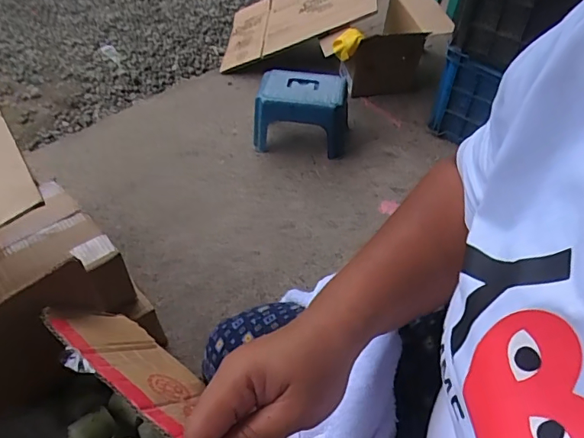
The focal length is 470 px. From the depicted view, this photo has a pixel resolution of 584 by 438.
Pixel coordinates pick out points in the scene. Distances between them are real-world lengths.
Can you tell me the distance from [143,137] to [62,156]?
9.64 inches

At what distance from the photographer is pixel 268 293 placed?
1159 mm

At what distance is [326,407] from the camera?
269mm

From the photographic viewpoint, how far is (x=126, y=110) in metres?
1.649

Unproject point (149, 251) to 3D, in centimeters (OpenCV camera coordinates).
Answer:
(-37.0, 8.4, 124.2)

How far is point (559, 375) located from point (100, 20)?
7.297ft

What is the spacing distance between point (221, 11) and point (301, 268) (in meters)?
1.399

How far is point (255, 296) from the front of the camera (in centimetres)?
115.4

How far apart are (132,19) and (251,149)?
97.1 centimetres

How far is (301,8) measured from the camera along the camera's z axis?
6.179 ft

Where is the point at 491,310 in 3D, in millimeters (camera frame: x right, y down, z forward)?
(90, 41, 211)

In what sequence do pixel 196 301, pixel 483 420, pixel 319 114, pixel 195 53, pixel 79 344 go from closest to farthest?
1. pixel 483 420
2. pixel 79 344
3. pixel 196 301
4. pixel 319 114
5. pixel 195 53

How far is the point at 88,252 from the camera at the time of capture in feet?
2.853

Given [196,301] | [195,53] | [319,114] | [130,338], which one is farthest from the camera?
[195,53]

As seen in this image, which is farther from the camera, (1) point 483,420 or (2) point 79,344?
(2) point 79,344

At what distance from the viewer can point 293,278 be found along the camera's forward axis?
118.8cm

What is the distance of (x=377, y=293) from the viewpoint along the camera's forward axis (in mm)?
311

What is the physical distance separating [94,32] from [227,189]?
3.468ft

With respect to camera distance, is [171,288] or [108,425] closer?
[108,425]

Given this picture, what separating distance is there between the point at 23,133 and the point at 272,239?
0.912 m

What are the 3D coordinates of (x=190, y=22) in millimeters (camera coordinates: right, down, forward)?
(-428, -830, 2015)

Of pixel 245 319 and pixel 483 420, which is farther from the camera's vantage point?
pixel 245 319

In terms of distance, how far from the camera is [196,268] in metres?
1.214
